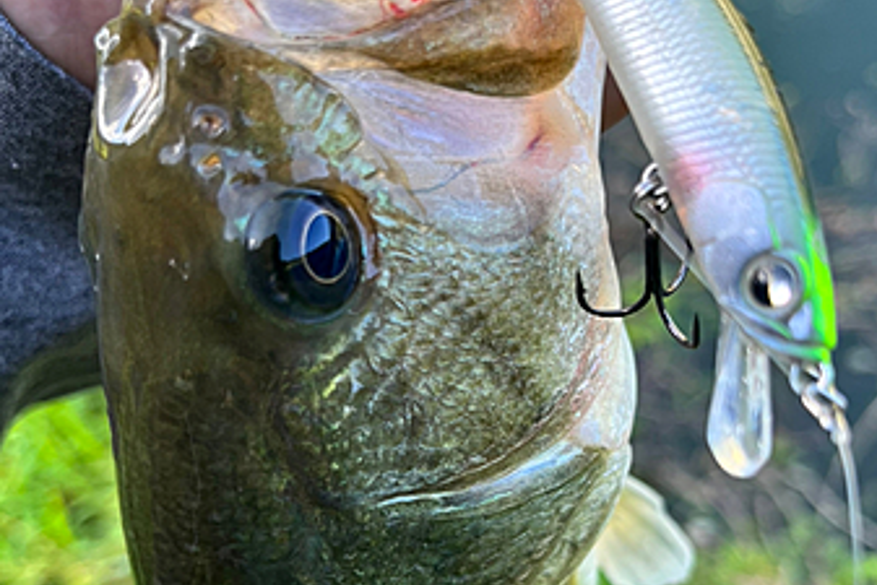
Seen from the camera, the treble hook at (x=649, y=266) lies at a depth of sixteen centimetres.
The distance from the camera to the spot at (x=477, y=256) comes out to seventeen centimetres.
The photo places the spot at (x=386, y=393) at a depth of seventeen centimetres.
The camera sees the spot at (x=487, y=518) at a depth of nineteen centimetres.
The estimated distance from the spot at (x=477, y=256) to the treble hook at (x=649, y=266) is two centimetres.
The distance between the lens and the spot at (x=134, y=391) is eighteen centimetres.
